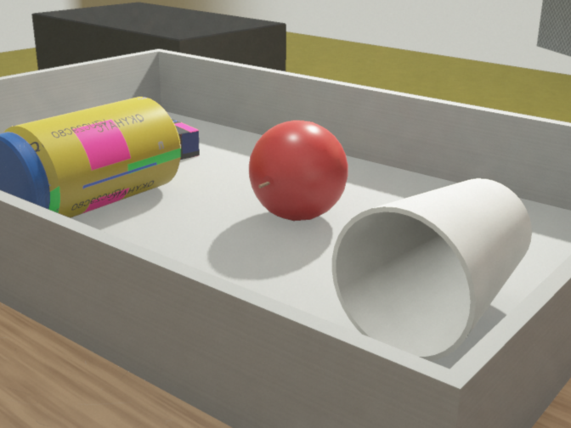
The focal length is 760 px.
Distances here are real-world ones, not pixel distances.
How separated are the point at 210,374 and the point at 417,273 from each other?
0.168 meters

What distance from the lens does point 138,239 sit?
58.2cm

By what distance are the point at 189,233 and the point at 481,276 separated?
263 millimetres

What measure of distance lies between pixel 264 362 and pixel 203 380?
4.8cm

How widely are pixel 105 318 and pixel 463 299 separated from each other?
215 millimetres

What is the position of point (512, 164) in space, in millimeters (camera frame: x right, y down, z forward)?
(199, -44, 664)

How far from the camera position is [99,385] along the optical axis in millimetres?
416

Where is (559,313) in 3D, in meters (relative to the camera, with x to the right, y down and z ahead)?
(0.134, 0.049, 0.369)

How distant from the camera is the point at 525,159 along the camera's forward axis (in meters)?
0.655

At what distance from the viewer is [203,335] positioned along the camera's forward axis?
14.66 inches

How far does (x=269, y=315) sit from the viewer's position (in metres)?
0.338

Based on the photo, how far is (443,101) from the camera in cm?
69.5

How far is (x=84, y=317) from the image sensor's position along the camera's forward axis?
0.437 m

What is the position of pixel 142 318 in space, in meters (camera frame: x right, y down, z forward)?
(-0.075, 0.055, 0.401)

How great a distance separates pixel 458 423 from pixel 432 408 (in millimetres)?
11

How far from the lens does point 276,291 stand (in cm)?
50.5

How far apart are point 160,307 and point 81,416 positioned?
0.225 ft

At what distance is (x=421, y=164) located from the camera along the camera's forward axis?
0.723 metres

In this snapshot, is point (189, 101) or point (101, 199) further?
point (189, 101)
